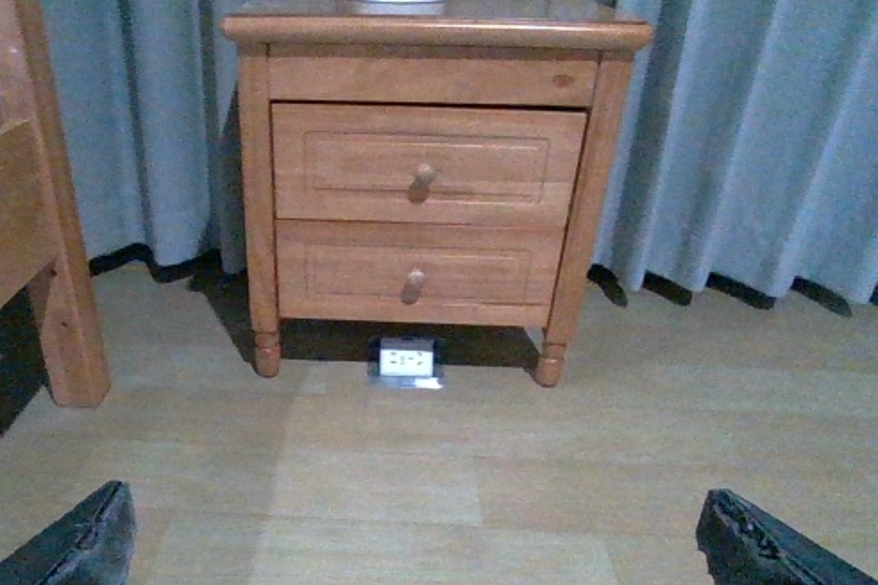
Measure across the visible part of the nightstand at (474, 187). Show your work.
Real size ~ 43.6 cm
Endpoints: (244, 180), (603, 192)
Size in the image = sqrt((603 - 244)**2 + (192 - 180)**2) = 359 px
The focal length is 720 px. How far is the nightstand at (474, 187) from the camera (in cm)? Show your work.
Depth = focal length * real size / size in the image = 720 * 43.6 / 359 = 87.4 cm
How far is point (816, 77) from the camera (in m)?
1.04
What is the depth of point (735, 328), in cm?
122.4
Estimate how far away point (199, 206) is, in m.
1.21
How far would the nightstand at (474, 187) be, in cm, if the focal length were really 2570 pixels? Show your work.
Depth = focal length * real size / size in the image = 2570 * 43.6 / 359 = 312.1 cm
